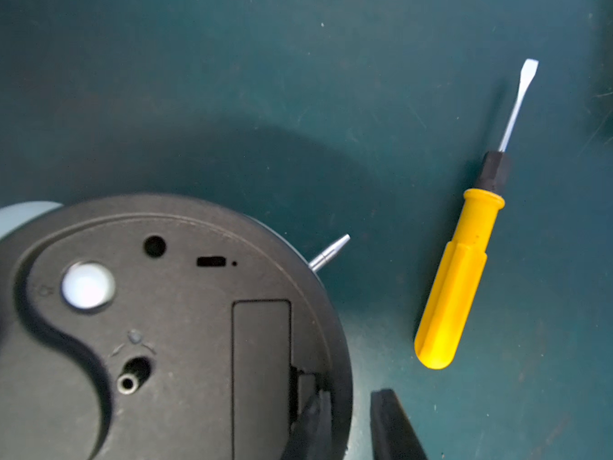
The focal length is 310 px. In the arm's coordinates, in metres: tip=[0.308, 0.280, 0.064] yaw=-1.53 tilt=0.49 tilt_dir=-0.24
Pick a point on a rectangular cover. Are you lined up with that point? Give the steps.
Rectangular cover: pixel (260, 397)
Going straight down, the gripper lands at: (345, 410)
Offset right in the image ≈ -0.026 m
Offset up in the image ≈ 0.006 m
Image right, in the arm's axes = (cos(yaw), sin(yaw)) = (cos(-1.53), sin(-1.53)) = (0.041, -0.999)
Image up, in the arm's axes = (-sin(yaw), cos(yaw)) = (0.999, 0.041)
Move = offset right * image right + offset up * image up = -0.026 * (0.041, -0.999) + 0.006 * (0.999, 0.041) = (0.005, 0.026) m
Target = tip + move = (0.308, 0.280) + (0.005, 0.026) = (0.313, 0.306) m
Length of the move = sqrt(0.005^2 + 0.026^2) = 0.026 m
Lined up (within 0.02 m)? 0.026 >= 0.02, so no
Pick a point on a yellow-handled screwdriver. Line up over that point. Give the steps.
Yellow-handled screwdriver: pixel (458, 289)
Going straight down, the gripper lands at: (345, 410)
Offset right in the image ≈ 0.059 m
Offset up in the image ≈ 0.031 m
Image right, in the arm's axes = (cos(yaw), sin(yaw)) = (cos(-1.53), sin(-1.53)) = (0.041, -0.999)
Image up, in the arm's axes = (-sin(yaw), cos(yaw)) = (0.999, 0.041)
Move = offset right * image right + offset up * image up = 0.059 * (0.041, -0.999) + 0.031 * (0.999, 0.041) = (0.033, -0.058) m
Target = tip + move = (0.308, 0.280) + (0.033, -0.058) = (0.341, 0.222) m
Length of the move = sqrt(0.033^2 + (-0.058)^2) = 0.067 m
Already lined up (within 0.02 m)? 0.067 >= 0.02, so no
